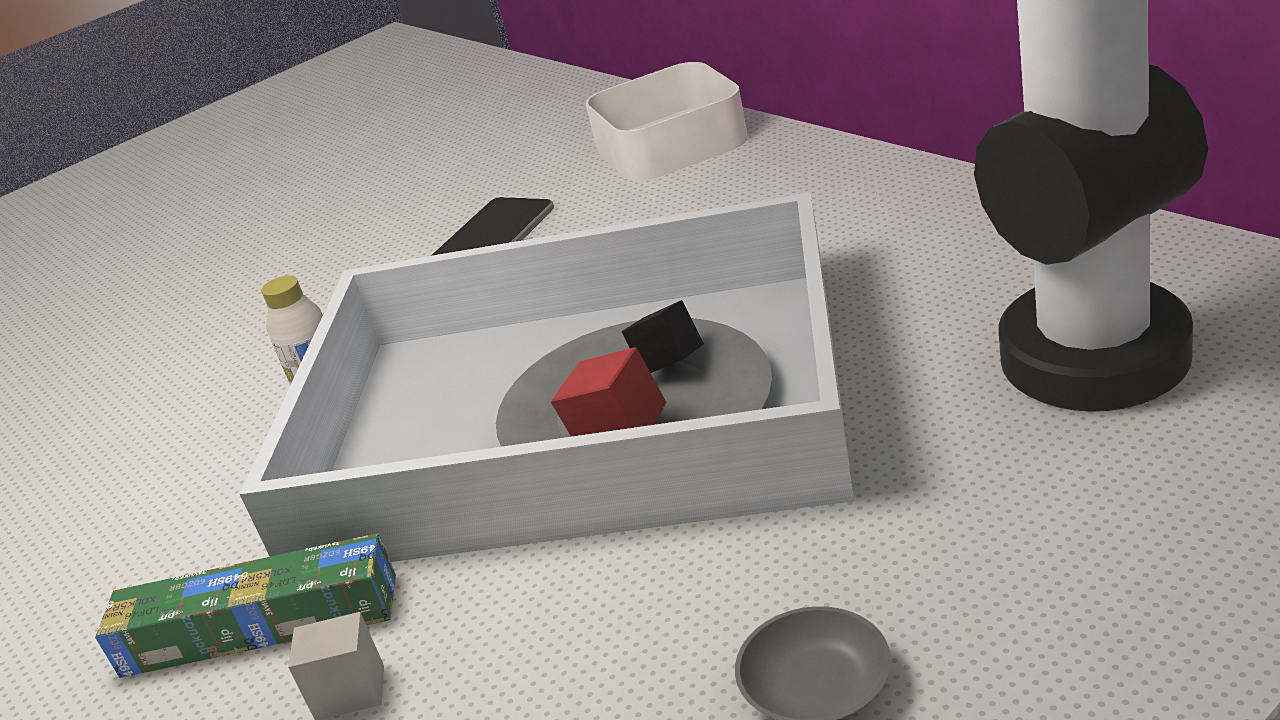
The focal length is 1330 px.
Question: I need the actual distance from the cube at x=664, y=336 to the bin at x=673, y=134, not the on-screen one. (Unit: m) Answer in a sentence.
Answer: Going straight from the cube at x=664, y=336 to the bin at x=673, y=134 covers 0.391 meters.

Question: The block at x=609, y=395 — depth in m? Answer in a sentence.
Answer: From where the picture was taken, the block at x=609, y=395 is about 0.905 meters away.

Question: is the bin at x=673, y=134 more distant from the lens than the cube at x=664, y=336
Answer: Yes.

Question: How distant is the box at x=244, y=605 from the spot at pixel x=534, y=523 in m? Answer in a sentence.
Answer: Measured in 3D, the distance from the spot at pixel x=534, y=523 to the box at x=244, y=605 is 0.192 meters.

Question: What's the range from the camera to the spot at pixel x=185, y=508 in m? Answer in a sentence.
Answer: The spot at pixel x=185, y=508 lies at roughly 1.018 meters from the camera.

